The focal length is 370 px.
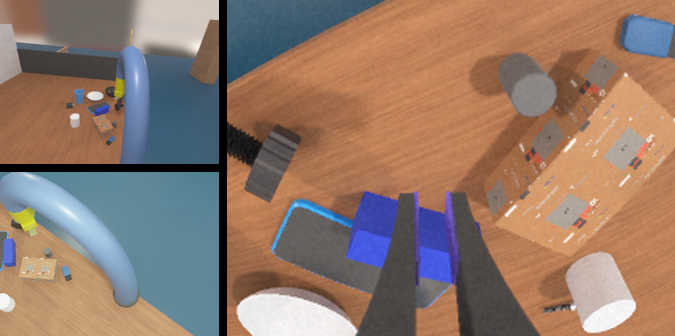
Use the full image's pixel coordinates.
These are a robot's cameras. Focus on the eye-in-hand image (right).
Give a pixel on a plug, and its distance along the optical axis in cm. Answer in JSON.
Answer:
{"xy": [653, 36], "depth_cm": 20.6}

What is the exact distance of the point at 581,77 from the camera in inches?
8.50

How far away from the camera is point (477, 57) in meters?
0.216

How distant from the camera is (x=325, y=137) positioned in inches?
9.37

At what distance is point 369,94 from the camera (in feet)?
0.733

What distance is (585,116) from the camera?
19.8cm

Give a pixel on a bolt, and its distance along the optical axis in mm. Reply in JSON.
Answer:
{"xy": [248, 149], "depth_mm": 207}

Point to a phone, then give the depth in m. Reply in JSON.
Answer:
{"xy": [327, 247], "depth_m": 0.285}

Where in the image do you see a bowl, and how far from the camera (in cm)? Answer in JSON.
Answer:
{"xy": [298, 322], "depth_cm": 35.8}

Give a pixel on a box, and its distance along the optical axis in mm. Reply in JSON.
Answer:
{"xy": [581, 157], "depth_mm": 209}

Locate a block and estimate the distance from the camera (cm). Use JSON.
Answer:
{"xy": [381, 228], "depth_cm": 24.2}
